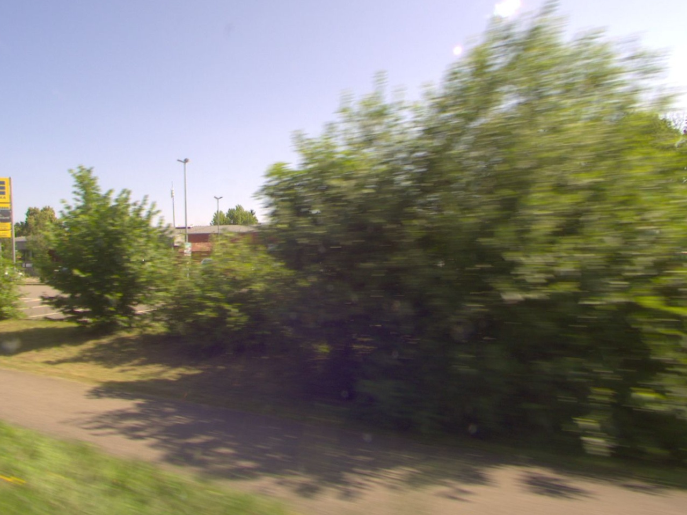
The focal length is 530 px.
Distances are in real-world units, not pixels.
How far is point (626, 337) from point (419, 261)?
2.04 m

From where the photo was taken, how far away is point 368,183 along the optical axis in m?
6.76

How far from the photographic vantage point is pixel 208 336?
9.10 m

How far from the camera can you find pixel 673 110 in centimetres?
599

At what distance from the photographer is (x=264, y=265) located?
9118 mm

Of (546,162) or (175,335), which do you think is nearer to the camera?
(546,162)

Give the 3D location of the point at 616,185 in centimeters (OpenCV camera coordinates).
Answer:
(263, -68, 554)

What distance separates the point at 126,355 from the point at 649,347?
8.02m

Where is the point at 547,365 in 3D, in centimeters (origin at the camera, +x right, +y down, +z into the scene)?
(190, 98, 526)

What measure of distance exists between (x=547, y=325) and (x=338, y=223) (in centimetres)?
254

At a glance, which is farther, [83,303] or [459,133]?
[83,303]

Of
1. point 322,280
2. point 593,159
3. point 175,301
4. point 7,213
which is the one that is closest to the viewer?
point 593,159

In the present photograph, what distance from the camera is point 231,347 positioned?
905cm

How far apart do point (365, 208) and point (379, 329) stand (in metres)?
1.34

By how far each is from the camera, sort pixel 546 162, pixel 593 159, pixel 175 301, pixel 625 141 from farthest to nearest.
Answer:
pixel 175 301 → pixel 625 141 → pixel 593 159 → pixel 546 162

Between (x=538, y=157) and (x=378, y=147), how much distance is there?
1.77 m

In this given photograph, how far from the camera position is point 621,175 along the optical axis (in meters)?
5.66

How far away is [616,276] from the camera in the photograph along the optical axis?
18.8 feet

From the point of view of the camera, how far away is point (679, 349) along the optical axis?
192 inches

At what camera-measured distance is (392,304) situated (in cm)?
579

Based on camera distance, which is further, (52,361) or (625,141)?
(52,361)

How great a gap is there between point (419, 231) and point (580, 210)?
1.60 meters

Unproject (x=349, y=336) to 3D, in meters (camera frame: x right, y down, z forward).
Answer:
(0.05, 0.89, 6.21)
